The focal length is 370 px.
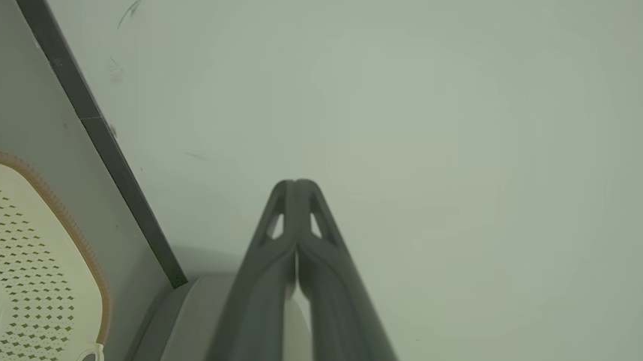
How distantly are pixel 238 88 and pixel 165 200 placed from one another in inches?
12.50

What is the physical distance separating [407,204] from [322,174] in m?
0.159

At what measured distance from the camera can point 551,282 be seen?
742mm

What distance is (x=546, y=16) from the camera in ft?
1.384

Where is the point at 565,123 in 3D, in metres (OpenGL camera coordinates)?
(0.340, 0.079, -0.516)

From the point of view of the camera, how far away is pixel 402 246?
2.400 ft

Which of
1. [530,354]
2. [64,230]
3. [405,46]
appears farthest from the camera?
[530,354]

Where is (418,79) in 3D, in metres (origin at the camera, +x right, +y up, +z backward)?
(0.135, 0.139, -0.505)

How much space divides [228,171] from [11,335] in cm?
37.1

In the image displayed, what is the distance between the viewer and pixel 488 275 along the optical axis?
2.489ft

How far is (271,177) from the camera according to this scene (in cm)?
65.5

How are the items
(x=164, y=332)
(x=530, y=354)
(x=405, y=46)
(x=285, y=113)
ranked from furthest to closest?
(x=530, y=354) → (x=164, y=332) → (x=285, y=113) → (x=405, y=46)

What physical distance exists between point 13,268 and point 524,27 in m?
0.688

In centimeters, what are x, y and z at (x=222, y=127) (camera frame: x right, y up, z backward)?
(-16.2, 8.6, -59.3)

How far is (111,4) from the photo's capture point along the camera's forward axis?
1.526ft

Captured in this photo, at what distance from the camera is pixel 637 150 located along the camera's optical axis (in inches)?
20.74

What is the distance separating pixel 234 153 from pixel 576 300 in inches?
28.91

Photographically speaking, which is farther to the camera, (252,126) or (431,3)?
(252,126)

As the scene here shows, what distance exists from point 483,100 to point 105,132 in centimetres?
61.3

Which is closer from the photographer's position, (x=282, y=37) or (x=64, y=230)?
(x=64, y=230)

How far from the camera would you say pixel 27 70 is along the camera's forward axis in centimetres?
48.6

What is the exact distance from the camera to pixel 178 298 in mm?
720

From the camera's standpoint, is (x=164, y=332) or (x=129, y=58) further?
(x=164, y=332)
